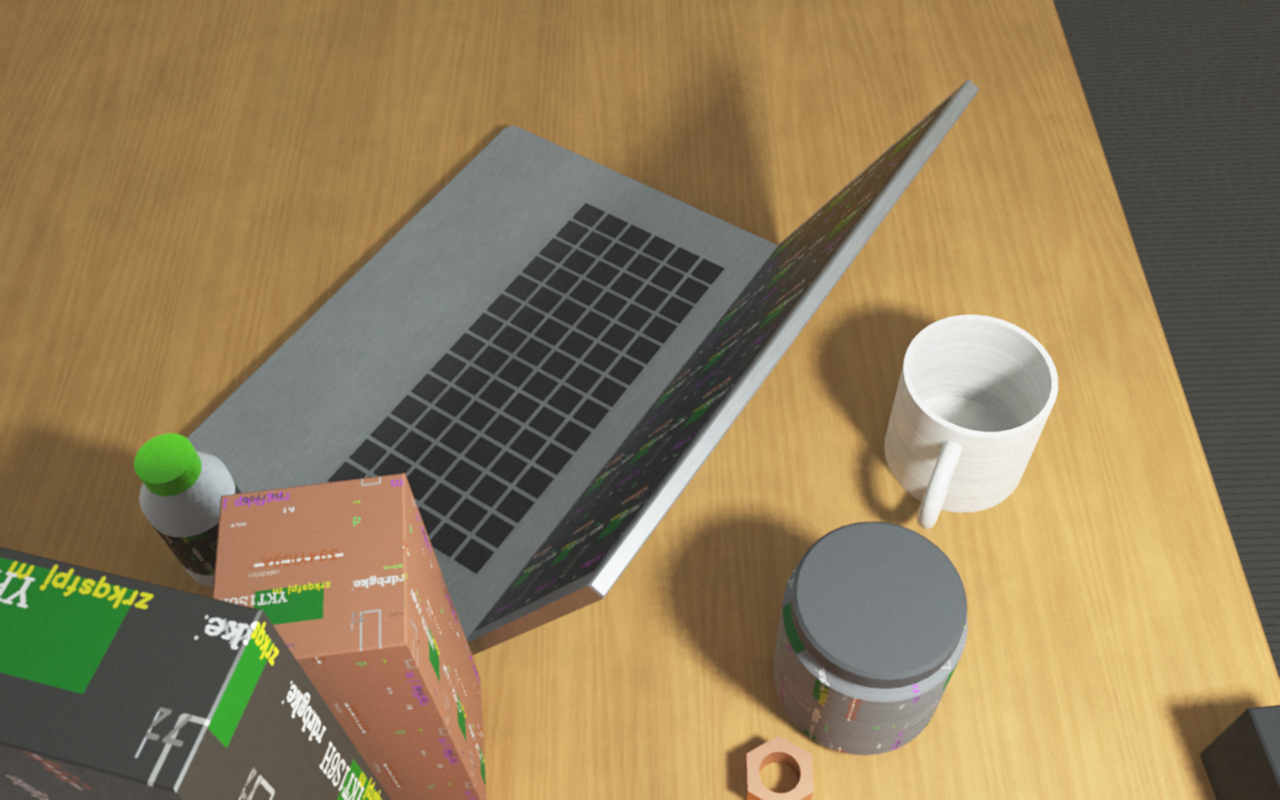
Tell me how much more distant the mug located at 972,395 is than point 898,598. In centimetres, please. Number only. 17.3
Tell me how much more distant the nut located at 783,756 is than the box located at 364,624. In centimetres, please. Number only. 17.1
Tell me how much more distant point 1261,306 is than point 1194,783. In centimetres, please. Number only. 132.9
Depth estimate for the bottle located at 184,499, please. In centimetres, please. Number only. 62.1
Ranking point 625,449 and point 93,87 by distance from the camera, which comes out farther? point 93,87
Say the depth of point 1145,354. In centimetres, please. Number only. 75.5
